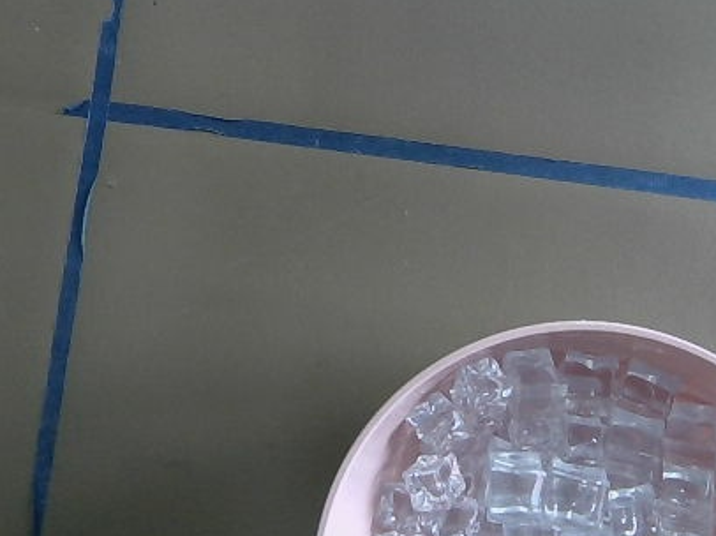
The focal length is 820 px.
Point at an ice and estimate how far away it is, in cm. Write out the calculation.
Pixel: (434, 482)
Endpoints: (424, 456), (444, 509)
Apparent size = √((444 − 424)² + (509 − 456)²) = 57 px
True size ≈ 2.4 cm
Depth = focal length × true size ÷ apparent size = 820 × 2.4 ÷ 57 = 34.5 cm
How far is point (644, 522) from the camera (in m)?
0.338
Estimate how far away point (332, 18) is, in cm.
40.8
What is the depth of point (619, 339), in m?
0.310
